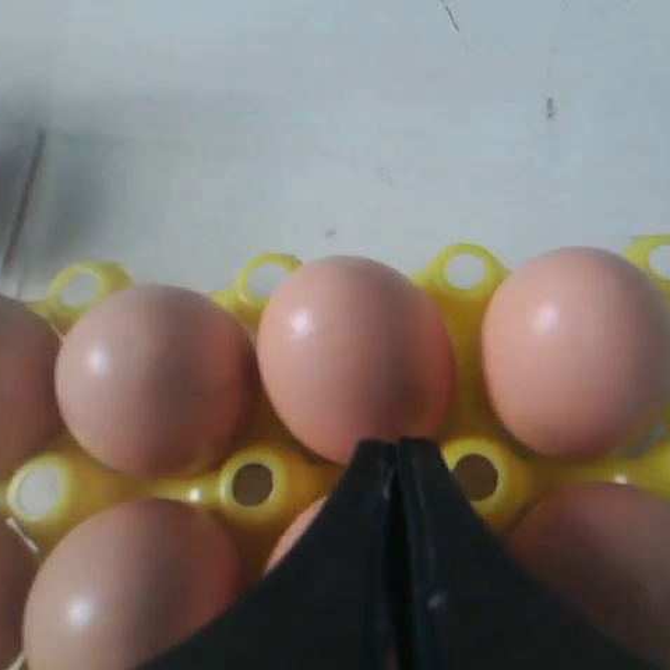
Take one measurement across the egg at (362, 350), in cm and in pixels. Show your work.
Physical span: about 3.9 cm
Edge pixels: (262, 384), (444, 324)
Apparent span = sqrt((444 - 262)^2 + (384 - 324)^2) = 192 px
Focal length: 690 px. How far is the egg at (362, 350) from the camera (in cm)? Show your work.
Depth = focal length * physical span / apparent span = 690 * 3.9 / 192 = 14.0 cm
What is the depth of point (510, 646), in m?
0.06
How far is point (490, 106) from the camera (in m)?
0.23
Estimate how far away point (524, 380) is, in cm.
13.5
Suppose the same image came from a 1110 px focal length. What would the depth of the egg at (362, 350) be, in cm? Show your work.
Depth = focal length * physical span / apparent span = 1110 * 3.9 / 192 = 22.5 cm
